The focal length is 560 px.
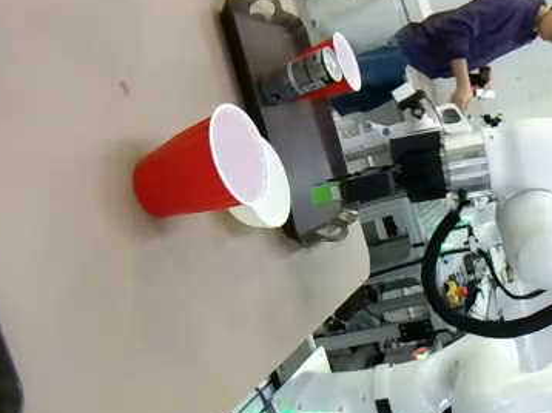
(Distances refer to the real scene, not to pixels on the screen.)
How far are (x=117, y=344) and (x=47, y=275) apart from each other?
11.1 cm

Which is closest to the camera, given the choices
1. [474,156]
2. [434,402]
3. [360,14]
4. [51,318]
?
[51,318]

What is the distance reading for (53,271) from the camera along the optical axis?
1.532 ft

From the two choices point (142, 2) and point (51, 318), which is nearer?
point (51, 318)

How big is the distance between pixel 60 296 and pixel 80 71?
239 mm

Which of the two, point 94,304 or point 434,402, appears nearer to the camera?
point 94,304

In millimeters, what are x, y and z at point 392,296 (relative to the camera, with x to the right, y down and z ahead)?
(462, 356, 2168)

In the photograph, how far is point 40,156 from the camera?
1.582 feet

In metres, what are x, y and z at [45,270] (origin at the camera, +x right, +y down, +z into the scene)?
(-0.202, 0.051, 0.459)

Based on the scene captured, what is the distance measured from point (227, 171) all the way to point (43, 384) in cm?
24.3

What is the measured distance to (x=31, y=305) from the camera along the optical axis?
433 mm

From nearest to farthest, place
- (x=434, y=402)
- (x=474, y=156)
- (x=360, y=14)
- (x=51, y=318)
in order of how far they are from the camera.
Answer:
(x=51, y=318) < (x=474, y=156) < (x=434, y=402) < (x=360, y=14)

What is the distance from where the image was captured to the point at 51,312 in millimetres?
453

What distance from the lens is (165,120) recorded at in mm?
698

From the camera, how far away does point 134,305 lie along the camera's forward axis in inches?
22.40

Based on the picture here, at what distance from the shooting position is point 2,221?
422 millimetres

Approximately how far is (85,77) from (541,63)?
373.9cm

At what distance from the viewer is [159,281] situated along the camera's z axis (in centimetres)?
61.8

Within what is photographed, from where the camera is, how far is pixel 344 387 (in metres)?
0.879

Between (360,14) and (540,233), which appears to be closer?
(540,233)

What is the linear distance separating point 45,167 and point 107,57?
0.605 feet

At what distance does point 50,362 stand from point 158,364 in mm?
161

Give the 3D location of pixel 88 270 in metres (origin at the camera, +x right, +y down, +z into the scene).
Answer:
(-0.180, 0.057, 0.514)
